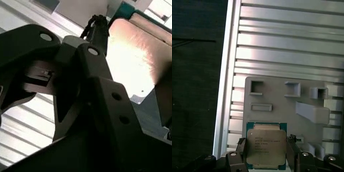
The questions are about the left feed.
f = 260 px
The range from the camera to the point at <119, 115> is 82 millimetres.
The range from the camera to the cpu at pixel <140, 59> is 149 millimetres.
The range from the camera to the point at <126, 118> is 83 millimetres.
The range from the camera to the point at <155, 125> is 1623 millimetres.
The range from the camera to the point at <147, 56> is 148 millimetres.
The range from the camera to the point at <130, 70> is 154 millimetres.
